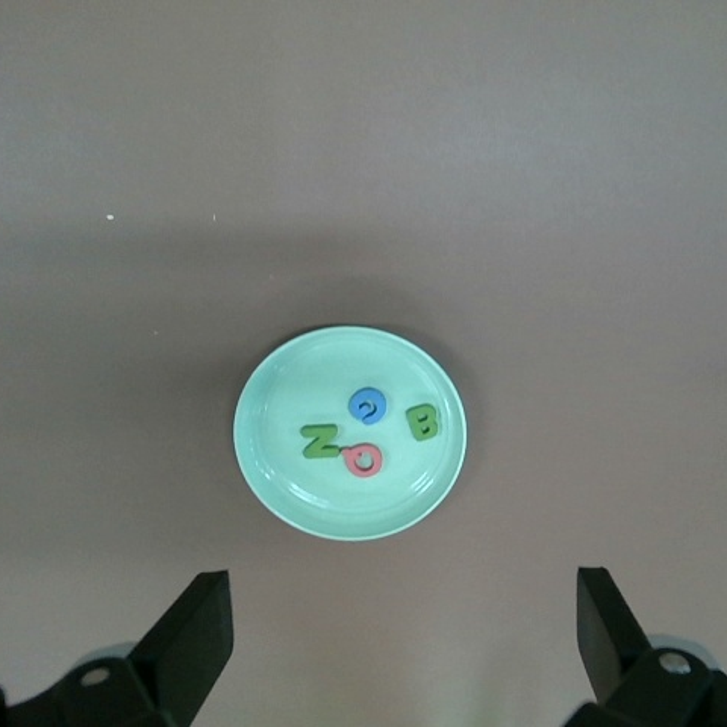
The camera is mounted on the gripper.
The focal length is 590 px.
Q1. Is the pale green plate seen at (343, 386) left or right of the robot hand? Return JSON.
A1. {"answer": "left"}

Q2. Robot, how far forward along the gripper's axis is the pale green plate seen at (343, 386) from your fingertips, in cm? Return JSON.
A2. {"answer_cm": 35.0}

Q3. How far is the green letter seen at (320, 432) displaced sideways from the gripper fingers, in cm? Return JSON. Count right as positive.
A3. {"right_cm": -9.4}

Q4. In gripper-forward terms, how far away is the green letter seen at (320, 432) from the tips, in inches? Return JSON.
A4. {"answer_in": 13.9}

